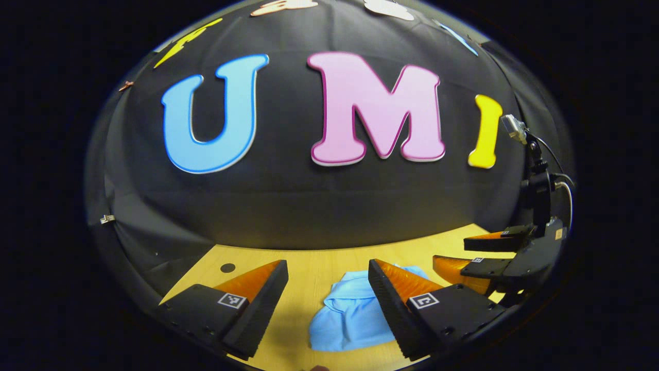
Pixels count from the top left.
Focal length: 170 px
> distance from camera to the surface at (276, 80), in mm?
About 260mm.
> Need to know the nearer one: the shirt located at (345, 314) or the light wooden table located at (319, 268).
The shirt.
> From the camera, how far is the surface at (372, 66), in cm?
About 27.0cm.
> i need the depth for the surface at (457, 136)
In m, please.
About 0.353m.
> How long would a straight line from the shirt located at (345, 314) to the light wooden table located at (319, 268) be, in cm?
About 18.4cm.
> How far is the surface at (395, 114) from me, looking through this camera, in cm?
About 31.6cm.
